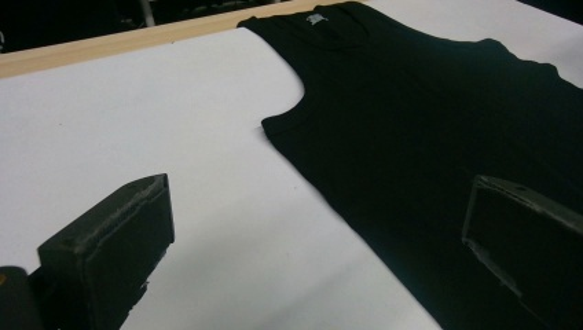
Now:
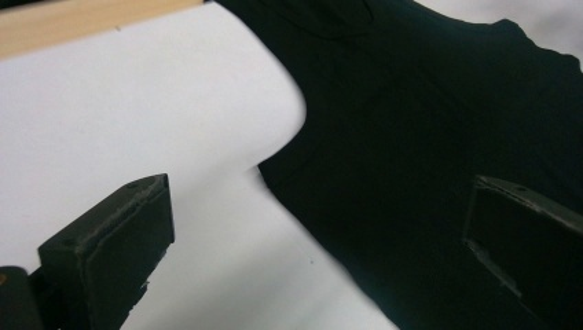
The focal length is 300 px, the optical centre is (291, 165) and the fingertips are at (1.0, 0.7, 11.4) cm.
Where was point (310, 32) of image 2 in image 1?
[314, 45]
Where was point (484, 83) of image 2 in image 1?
[462, 82]
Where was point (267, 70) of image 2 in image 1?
[277, 69]
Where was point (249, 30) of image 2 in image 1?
[267, 44]
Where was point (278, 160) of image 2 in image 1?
[277, 120]
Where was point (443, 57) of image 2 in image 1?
[426, 63]
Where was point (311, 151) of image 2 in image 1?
[304, 117]
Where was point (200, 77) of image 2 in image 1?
[226, 72]
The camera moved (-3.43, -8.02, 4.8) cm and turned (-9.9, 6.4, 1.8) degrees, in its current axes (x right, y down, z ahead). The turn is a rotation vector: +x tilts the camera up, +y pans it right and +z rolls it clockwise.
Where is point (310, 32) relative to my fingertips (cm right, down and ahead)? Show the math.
Same point in image 1: (314, 45)
Lens distortion: small
With the camera's turn undone = (314, 45) rotated by (9.9, -6.4, -1.8) degrees = (276, -20)
Shift in y = -20 - 32 = -52 px
Pixels from centre = -20 - 165 = -185 px
Depth = (focal length · move down - pixels from centre · move ahead) / shift = (300 · (-8.02) - (-185) · 4.8) / (-52) = (-2406 - (-888)) / (-52) = -1518 / (-52) = 29.2 cm
Right of the camera = (x - centre x) · depth / focal length = (310 - 291) · 29.2 / 300 = 1.8 cm
Down from the camera = (y - centre y) · depth / focal length = (32 - 165) · 29.2 / 300 = -12.9 cm
From the fingertips = (right, down, depth) - fingertips = (1.8, -12.9, 29.2) - (1.0, 0.7, 11.4) = (0.8, -13.6, 17.8) cm
Between the fingers? no
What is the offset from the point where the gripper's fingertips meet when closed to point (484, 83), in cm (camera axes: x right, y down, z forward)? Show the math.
Same point in image 1: (462, 82)
Lens distortion: small
With the camera's turn undone = (462, 82) rotated by (9.9, -6.4, -1.8) degrees = (426, 24)
Shift in y = 24 - 83 = -59 px
Pixels from centre = 24 - 165 = -141 px
Depth = (focal length · move down - pixels from centre · move ahead) / shift = (300 · (-8.02) - (-141) · 4.8) / (-59) = (-2406 - (-676.8)) / (-59) = -1729.2 / (-59) = 29.3 cm
Right of the camera ≈ 19.1 cm
Down from the camera ≈ -8.1 cm
From the fingertips = (right, down, depth) - fingertips = (19.1, -8.1, 29.3) - (1.0, 0.7, 11.4) = (18.1, -8.8, 17.9) cm
Between the fingers? no
